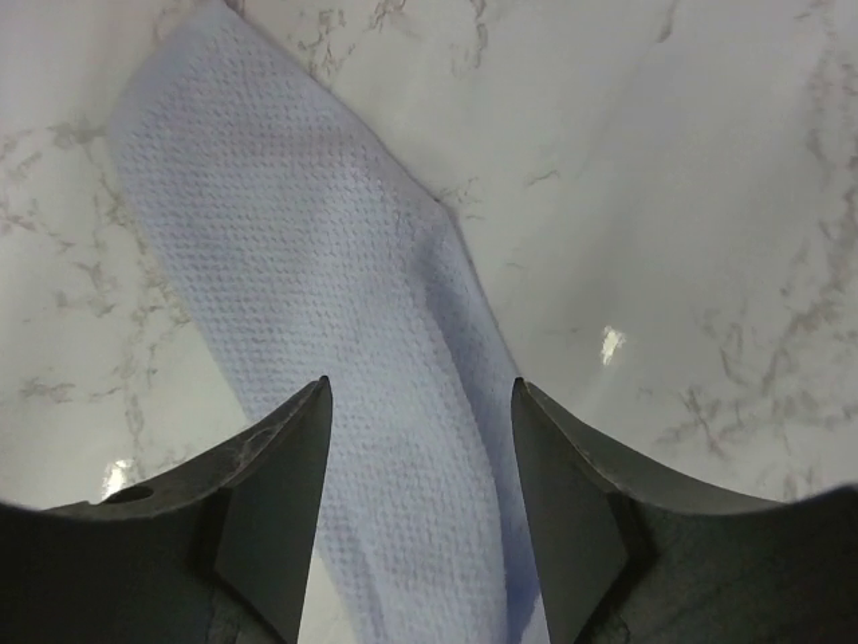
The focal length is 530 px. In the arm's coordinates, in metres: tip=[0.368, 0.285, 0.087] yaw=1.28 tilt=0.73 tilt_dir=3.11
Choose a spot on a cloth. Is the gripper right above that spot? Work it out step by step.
Cloth: pixel (314, 264)
Spot straight below the gripper: (461, 344)
Offset right in the image ≈ -0.069 m
Offset up in the image ≈ 0.033 m
Image right, in the arm's axes = (cos(yaw), sin(yaw)) = (cos(1.28), sin(1.28)) = (0.287, 0.958)
Image up, in the arm's axes = (-sin(yaw), cos(yaw)) = (-0.958, 0.287)
Move = offset right * image right + offset up * image up = -0.069 * (0.287, 0.958) + 0.033 * (-0.958, 0.287) = (-0.051, -0.057) m
New position = tip + move = (0.368, 0.285) + (-0.051, -0.057) = (0.317, 0.228) m
Distance to move = sqrt((-0.051)^2 + (-0.057)^2) = 0.076 m
Lined up (within 0.02 m)? 0.076 >= 0.02, so no
